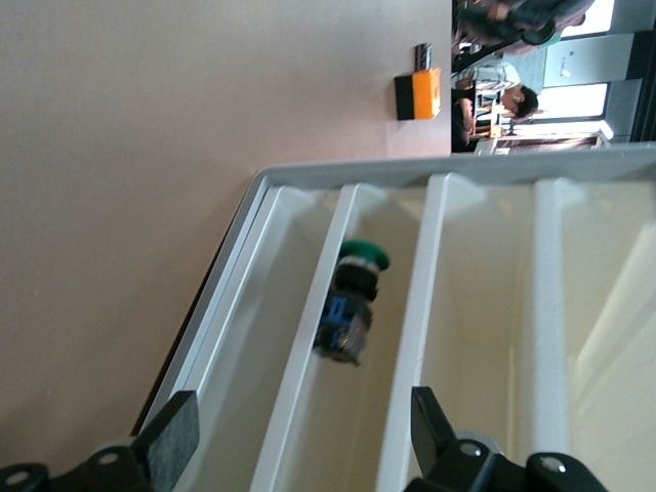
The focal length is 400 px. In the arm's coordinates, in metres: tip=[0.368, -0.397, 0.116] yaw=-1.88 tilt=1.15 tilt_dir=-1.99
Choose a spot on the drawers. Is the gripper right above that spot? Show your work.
Drawers: at (297, 431)
Going straight down, the gripper lands at: (106, 351)
Gap right in the image ≈ 0.042 m
Gap up in the image ≈ -0.050 m
Image right, in the arm's axes = (cos(yaw), sin(yaw)) = (cos(-1.88), sin(-1.88)) = (-0.304, -0.953)
Image up, in the arm's axes = (-sin(yaw), cos(yaw)) = (0.953, -0.304)
Move = gap right × image right + gap up × image up = 0.042 × (-0.304, -0.953) + (-0.050) × (0.953, -0.304) = (-0.060, -0.025) m
New position = tip + move = (0.368, -0.397) + (-0.060, -0.025) = (0.308, -0.422) m
Length of the move = √((-0.060)² + (-0.025)²) = 0.065 m
Lined up (within 0.02 m)? 0.065 ≥ 0.02, so no
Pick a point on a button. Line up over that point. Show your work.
Button: at (352, 308)
Going straight down, the gripper lands at: (106, 351)
Gap right in the image ≈ 0.091 m
Gap up in the image ≈ 0.009 m
Image right, in the arm's axes = (cos(yaw), sin(yaw)) = (cos(-1.88), sin(-1.88)) = (-0.304, -0.953)
Image up, in the arm's axes = (-sin(yaw), cos(yaw)) = (0.953, -0.304)
Move = gap right × image right + gap up × image up = 0.091 × (-0.304, -0.953) + 0.009 × (0.953, -0.304) = (-0.019, -0.089) m
New position = tip + move = (0.368, -0.397) + (-0.019, -0.089) = (0.349, -0.486) m
Length of the move = √((-0.019)² + (-0.089)²) = 0.091 m
Lined up before moving (within 0.02 m)? 0.091 ≥ 0.02, so no
